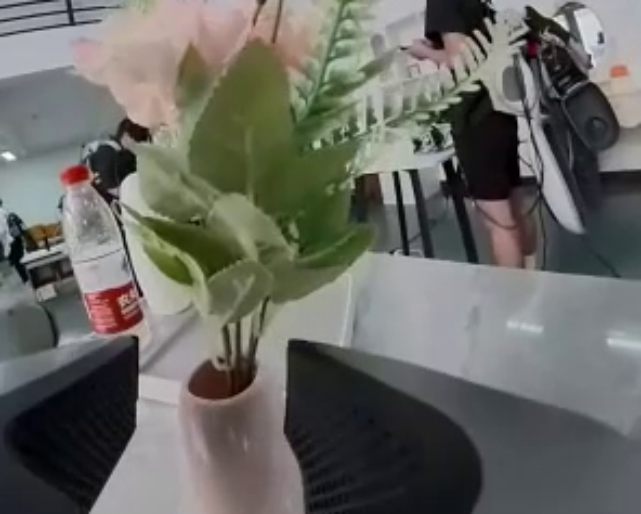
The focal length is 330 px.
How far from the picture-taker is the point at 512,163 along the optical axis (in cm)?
118.4

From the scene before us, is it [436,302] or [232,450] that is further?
[436,302]

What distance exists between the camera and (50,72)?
7.178 feet

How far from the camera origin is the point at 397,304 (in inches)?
16.23

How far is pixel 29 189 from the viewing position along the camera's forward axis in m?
4.605

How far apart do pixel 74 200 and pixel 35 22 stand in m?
3.874

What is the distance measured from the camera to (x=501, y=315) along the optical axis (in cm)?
35.1

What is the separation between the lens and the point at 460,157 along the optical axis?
4.026 ft

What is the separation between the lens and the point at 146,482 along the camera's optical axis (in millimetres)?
200

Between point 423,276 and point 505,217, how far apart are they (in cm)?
93.6

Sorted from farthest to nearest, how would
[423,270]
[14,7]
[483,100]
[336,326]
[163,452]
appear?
[14,7] > [483,100] > [423,270] > [336,326] > [163,452]

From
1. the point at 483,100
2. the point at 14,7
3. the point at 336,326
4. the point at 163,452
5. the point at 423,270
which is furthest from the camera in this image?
the point at 14,7

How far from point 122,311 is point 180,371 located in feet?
0.297

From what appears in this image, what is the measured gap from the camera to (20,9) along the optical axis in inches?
71.28

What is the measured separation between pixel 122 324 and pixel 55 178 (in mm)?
6943

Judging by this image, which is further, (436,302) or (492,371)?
(436,302)

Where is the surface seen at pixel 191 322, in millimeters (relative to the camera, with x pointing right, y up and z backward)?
(-158, -87, -397)

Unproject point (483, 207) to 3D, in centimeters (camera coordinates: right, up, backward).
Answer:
(60.5, 16.3, -122.0)

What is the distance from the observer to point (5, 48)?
174.9 cm

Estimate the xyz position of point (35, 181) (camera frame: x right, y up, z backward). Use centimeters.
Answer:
(-546.2, 131.1, -466.6)

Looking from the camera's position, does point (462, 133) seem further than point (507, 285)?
Yes

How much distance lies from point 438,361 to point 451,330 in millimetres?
50

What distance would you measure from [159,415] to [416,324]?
0.270 m
